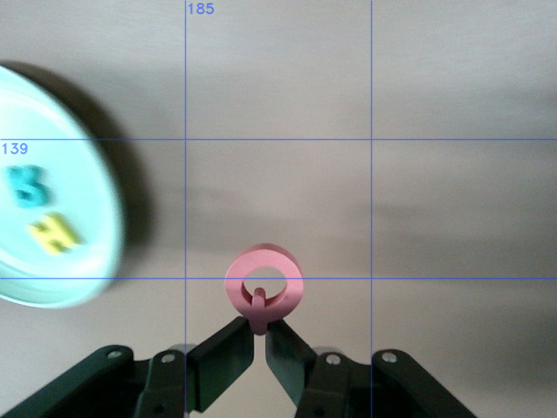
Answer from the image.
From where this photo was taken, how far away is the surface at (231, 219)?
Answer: 0.256 meters.
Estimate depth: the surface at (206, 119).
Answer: 0.230 meters.
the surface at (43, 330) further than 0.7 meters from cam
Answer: No.
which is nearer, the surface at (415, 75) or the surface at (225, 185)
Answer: The surface at (415, 75).
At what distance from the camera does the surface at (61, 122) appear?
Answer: 0.242 meters.
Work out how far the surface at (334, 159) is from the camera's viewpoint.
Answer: 0.227 meters.
